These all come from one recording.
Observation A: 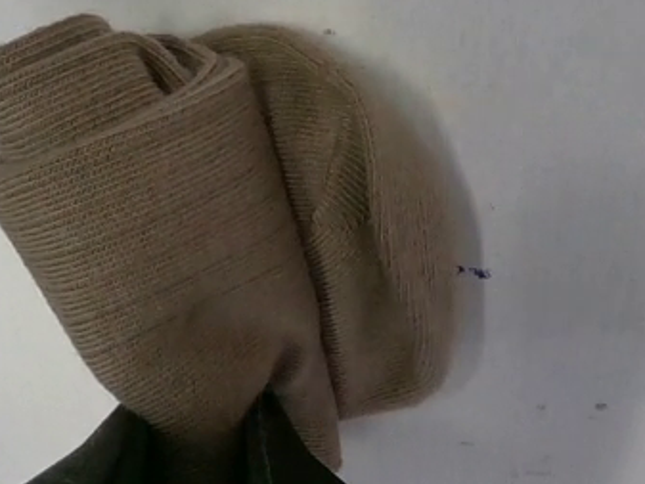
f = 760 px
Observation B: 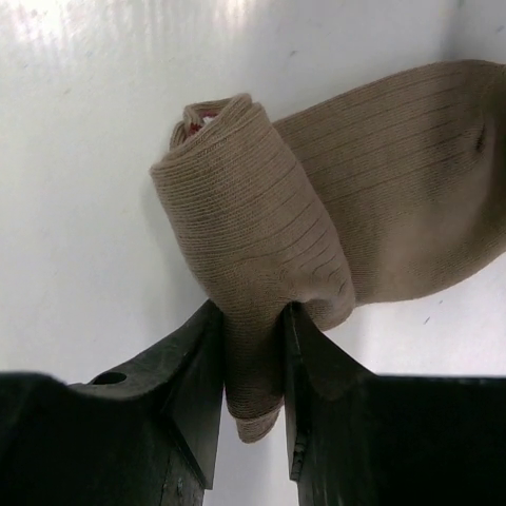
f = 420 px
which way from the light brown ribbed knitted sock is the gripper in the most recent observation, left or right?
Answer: left
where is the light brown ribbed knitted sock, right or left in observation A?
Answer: left
